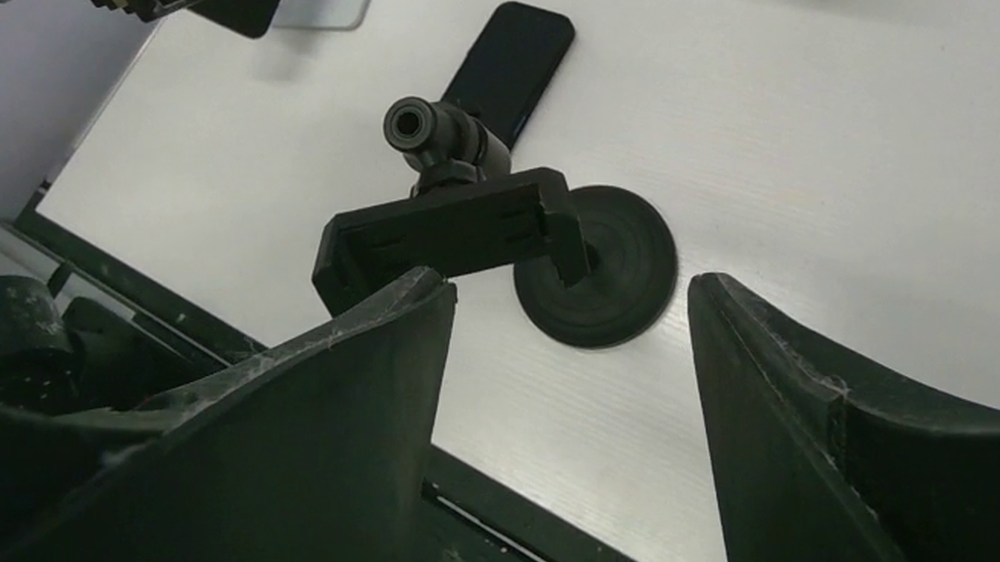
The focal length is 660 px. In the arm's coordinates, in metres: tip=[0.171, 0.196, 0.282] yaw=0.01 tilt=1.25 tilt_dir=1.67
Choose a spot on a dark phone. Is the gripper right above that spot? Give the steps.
Dark phone: at (528, 35)
Where the gripper would land: (696, 387)
Error right in the picture ≈ -0.115 m
Error up in the picture ≈ 0.272 m
Picture right, in the arm's axes = (cos(yaw), sin(yaw)) = (cos(0.01), sin(0.01)) = (1.000, 0.010)
Picture up, in the arm's axes = (-sin(yaw), cos(yaw)) = (-0.010, 1.000)
Move = error right × picture right + error up × picture up = -0.115 × (1.000, 0.010) + 0.272 × (-0.010, 1.000) = (-0.118, 0.271) m
New position = tip + move = (0.171, 0.196) + (-0.118, 0.271) = (0.053, 0.467) m
Length of the move = √((-0.118)² + 0.271²) = 0.296 m
Lined up (within 0.02 m)? 0.296 ≥ 0.02, so no
